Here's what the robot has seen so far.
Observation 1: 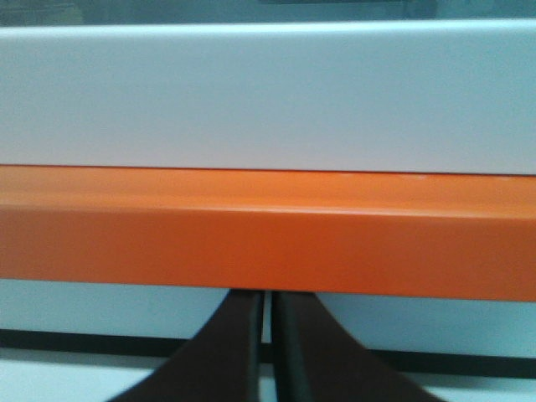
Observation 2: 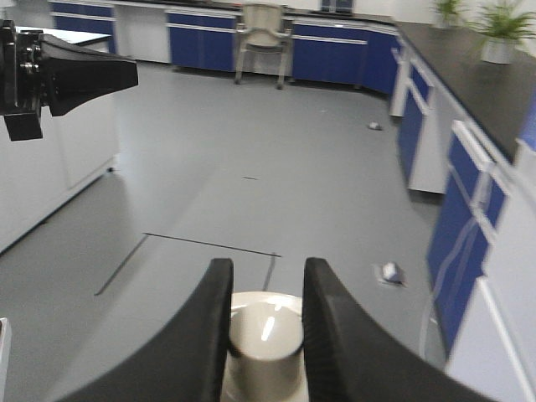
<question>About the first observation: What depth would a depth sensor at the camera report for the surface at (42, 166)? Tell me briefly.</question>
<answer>Close to 11.4 centimetres.</answer>
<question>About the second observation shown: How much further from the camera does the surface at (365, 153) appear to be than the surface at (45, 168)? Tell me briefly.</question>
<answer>Depth difference is 105.5 centimetres.</answer>
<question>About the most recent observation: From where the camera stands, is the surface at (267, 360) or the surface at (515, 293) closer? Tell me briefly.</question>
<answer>I'd say the surface at (267, 360).</answer>
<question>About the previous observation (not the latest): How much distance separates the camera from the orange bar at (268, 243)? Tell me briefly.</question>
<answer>Around 9.0 centimetres.</answer>
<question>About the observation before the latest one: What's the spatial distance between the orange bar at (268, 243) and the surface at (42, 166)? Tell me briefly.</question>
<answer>Just about 6.9 centimetres.</answer>
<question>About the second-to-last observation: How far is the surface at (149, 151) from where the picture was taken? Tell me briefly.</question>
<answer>Its depth is about 10.9 centimetres.</answer>
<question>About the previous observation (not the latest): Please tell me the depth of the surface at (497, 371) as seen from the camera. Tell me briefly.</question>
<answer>That's 14.1 centimetres.</answer>
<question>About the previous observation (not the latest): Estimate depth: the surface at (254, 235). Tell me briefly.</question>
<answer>The depth is 9.0 centimetres.</answer>
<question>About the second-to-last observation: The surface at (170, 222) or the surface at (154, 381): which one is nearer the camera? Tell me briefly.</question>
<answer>It's the surface at (154, 381).</answer>
